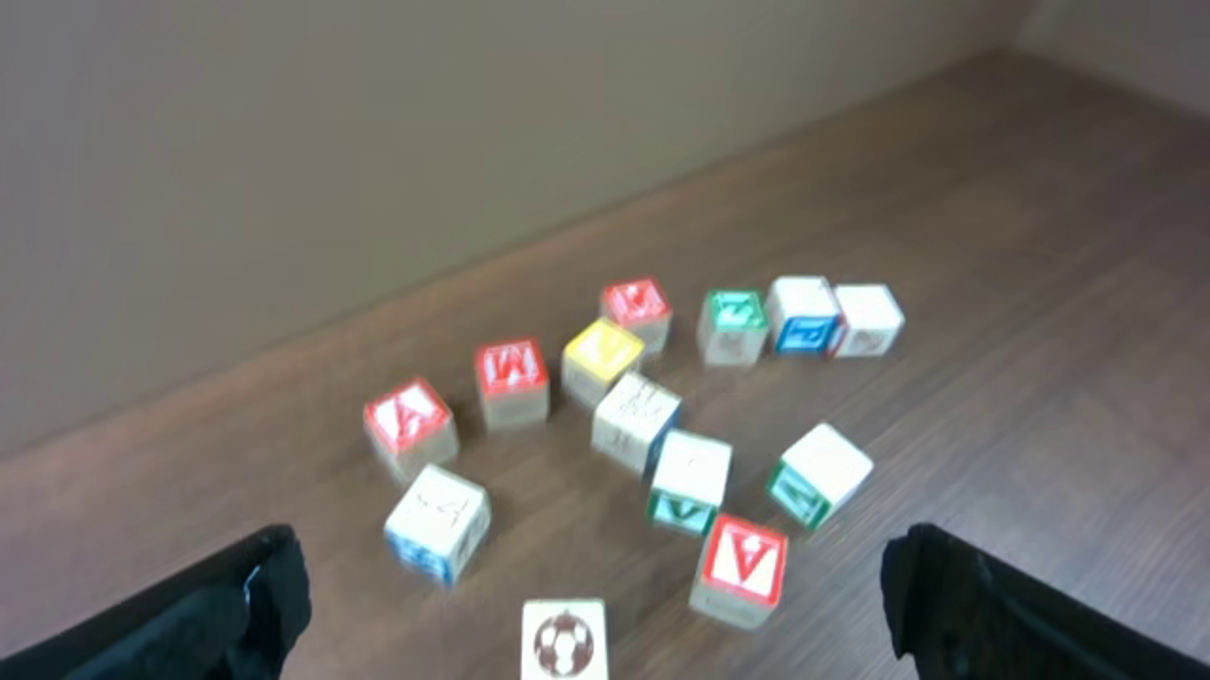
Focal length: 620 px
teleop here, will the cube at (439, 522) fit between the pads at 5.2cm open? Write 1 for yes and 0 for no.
1
